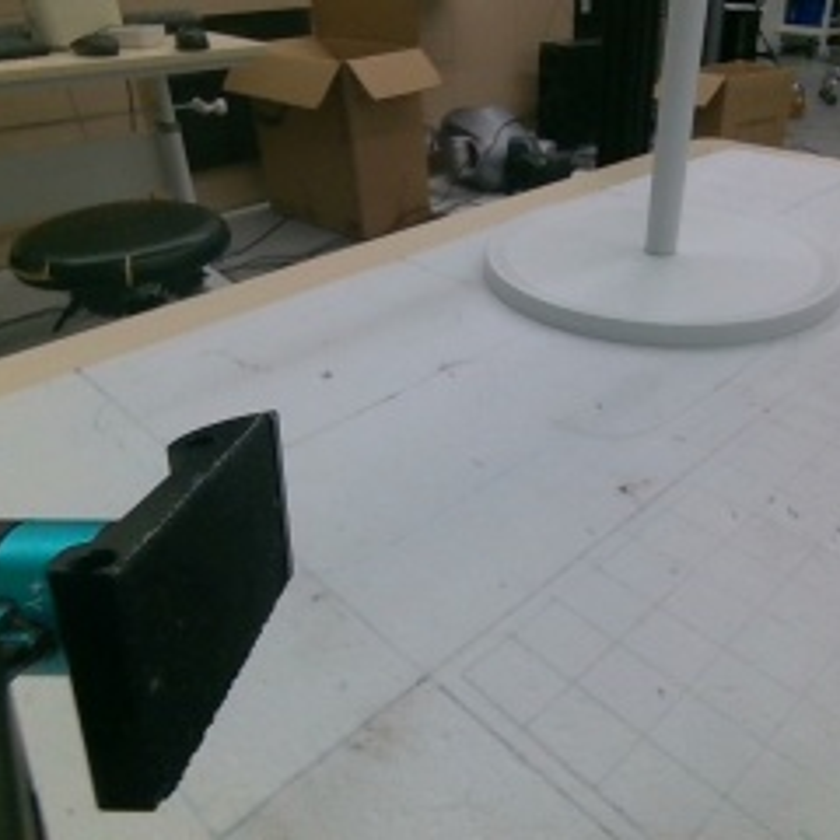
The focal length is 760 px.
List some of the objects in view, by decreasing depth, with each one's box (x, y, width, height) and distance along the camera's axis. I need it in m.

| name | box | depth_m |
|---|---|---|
| brown cardboard box | [693, 63, 101, 84] | 2.786 |
| brown cardboard box | [224, 0, 217, 238] | 2.170 |
| black round stool | [10, 200, 221, 132] | 1.069 |

